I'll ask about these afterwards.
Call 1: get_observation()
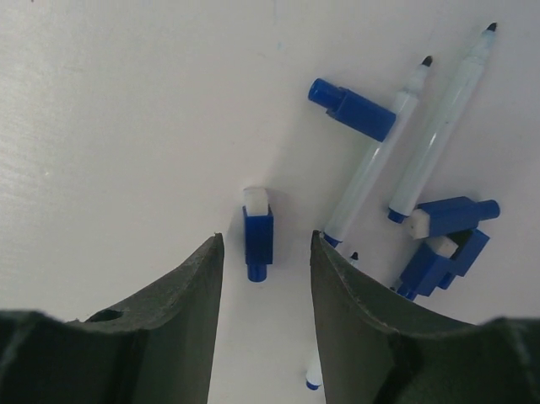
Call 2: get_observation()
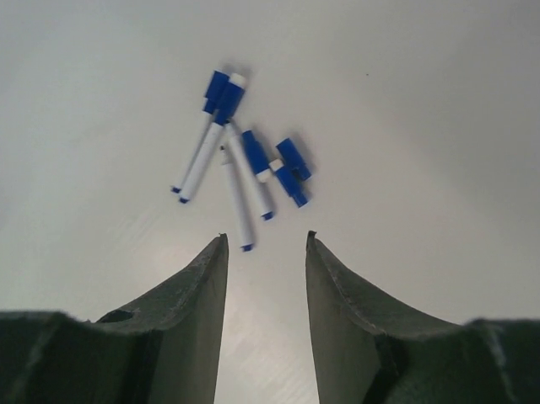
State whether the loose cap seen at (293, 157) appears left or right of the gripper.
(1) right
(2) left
(1) right
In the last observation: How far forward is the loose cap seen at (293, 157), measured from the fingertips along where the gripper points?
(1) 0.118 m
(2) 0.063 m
(1) 0.118 m
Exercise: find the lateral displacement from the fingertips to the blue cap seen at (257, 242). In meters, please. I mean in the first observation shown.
0.004 m left
